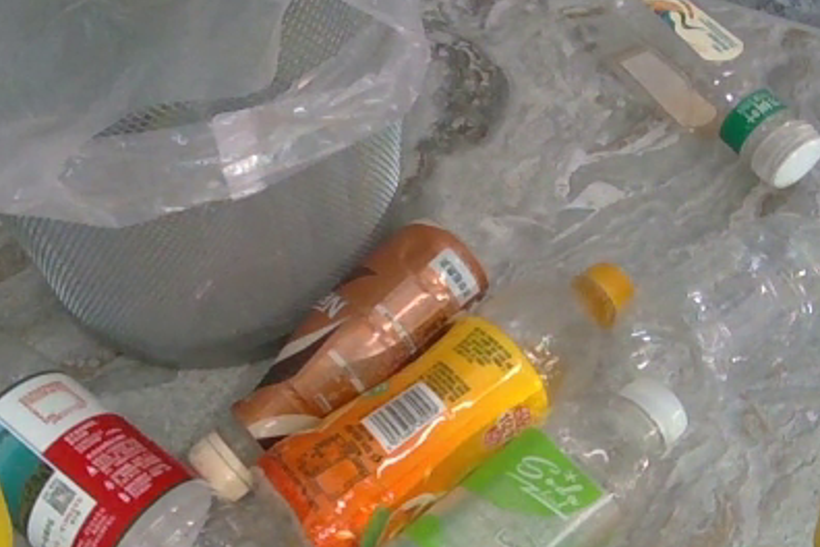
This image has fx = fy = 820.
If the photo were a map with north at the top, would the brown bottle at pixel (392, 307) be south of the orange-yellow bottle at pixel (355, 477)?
no
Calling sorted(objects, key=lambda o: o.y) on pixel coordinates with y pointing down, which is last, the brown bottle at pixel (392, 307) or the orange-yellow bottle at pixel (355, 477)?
the orange-yellow bottle
